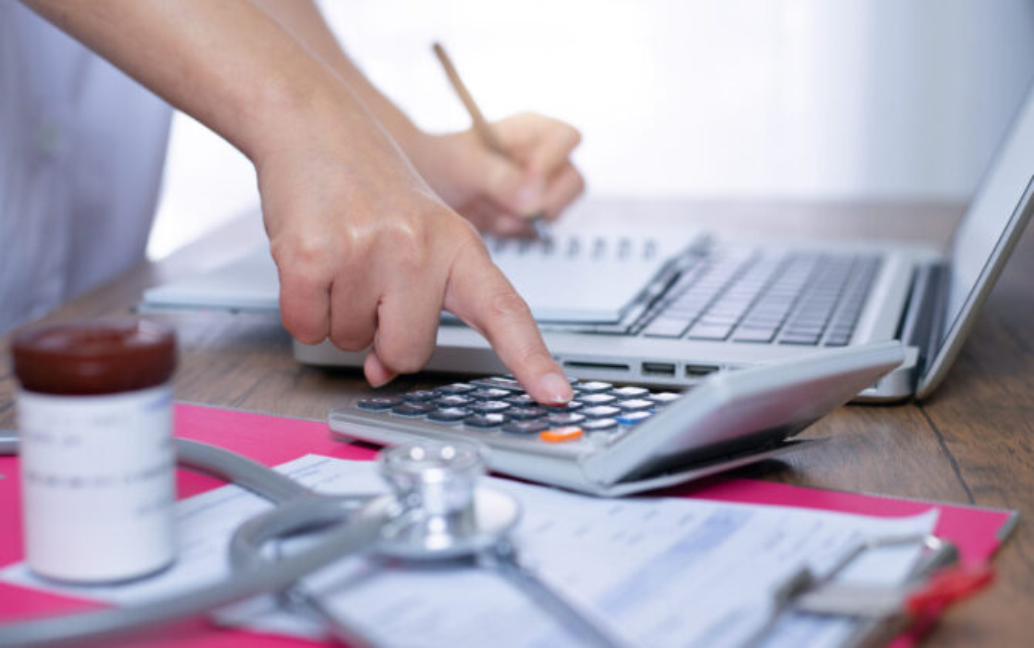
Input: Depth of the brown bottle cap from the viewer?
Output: 43.9 centimeters
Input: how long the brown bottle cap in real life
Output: 4.3 centimeters
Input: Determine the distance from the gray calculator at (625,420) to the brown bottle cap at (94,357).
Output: 18.9 centimeters
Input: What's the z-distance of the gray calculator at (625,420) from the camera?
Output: 55.4 centimeters
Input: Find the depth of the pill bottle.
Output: 44.3 centimeters
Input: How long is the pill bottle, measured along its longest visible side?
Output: 7.0 centimeters
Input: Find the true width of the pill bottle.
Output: 4.1 centimeters
